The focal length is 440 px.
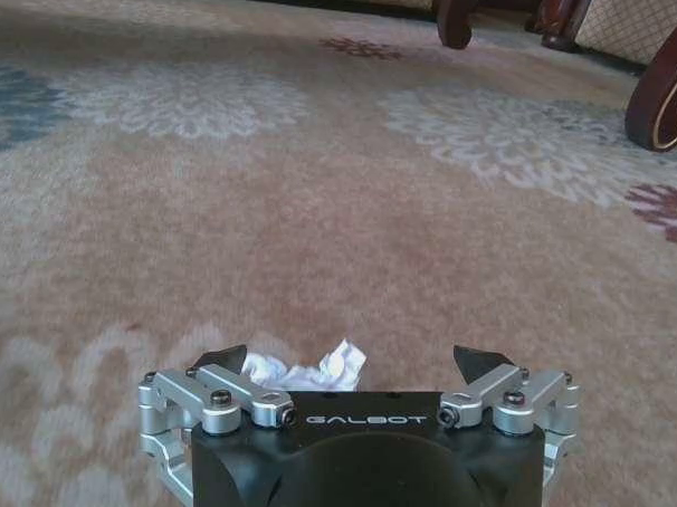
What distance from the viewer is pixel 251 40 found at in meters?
0.932

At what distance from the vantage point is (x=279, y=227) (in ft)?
1.192

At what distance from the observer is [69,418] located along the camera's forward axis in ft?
0.671

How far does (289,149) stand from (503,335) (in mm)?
312

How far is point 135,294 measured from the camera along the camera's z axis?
27.7 cm

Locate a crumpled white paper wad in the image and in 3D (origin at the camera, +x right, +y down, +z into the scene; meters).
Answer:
(303, 371), at (-0.018, 0.061, 0.225)

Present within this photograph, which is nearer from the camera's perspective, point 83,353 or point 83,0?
point 83,353

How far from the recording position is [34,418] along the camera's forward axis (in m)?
0.202

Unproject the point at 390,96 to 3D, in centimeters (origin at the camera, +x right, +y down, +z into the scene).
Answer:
(8.6, -26.2, 73.1)

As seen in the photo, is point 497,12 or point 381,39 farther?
point 497,12

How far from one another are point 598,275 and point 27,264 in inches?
17.28

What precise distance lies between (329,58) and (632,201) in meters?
0.624

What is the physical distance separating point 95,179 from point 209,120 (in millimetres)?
188

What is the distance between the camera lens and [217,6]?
4.090 feet

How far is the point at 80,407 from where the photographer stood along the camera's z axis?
0.210 metres

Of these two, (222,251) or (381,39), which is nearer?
(222,251)

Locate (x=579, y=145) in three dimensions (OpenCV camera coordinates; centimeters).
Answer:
(36.4, -16.3, 66.5)

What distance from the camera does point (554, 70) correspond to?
1149mm
